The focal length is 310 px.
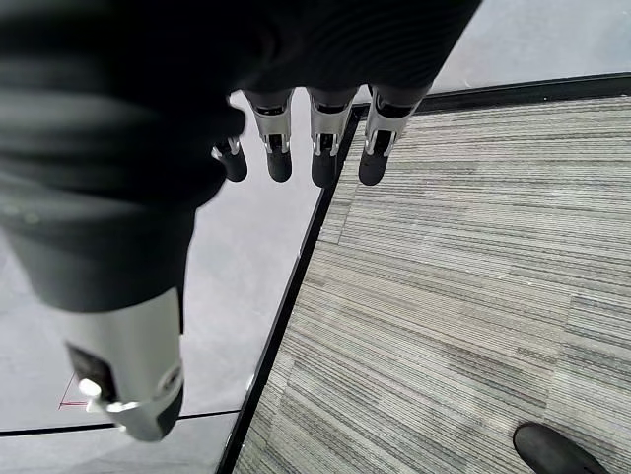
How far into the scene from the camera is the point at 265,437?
778 mm

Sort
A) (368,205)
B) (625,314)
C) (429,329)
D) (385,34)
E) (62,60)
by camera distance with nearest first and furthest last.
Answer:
(62,60)
(385,34)
(625,314)
(429,329)
(368,205)

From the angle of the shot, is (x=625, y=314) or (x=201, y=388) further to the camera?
(x=201, y=388)

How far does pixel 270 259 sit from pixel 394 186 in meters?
0.353

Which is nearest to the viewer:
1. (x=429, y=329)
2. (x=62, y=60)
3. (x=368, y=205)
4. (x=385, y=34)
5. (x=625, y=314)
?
(x=62, y=60)

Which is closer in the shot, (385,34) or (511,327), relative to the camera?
(385,34)

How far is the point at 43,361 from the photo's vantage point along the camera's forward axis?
458 mm

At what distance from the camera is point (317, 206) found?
2.725 feet

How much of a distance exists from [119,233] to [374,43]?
0.068 metres

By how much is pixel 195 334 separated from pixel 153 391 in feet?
1.969

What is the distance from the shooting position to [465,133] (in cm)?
69.8

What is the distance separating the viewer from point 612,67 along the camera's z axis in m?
0.515

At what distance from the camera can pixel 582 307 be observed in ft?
1.654

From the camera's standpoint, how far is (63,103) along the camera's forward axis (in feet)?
0.158

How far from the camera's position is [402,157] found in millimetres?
776

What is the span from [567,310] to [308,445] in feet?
1.897

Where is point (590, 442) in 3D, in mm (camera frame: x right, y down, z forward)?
(428, 282, 452)

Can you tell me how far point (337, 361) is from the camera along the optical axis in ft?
2.373

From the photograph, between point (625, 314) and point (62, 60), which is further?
point (625, 314)

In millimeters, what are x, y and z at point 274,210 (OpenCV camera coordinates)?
(-59, -95, 724)

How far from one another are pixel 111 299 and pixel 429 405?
65.8 centimetres

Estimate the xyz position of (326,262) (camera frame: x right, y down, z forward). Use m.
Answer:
(0.070, 0.028, 0.820)

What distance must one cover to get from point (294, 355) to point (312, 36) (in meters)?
0.794
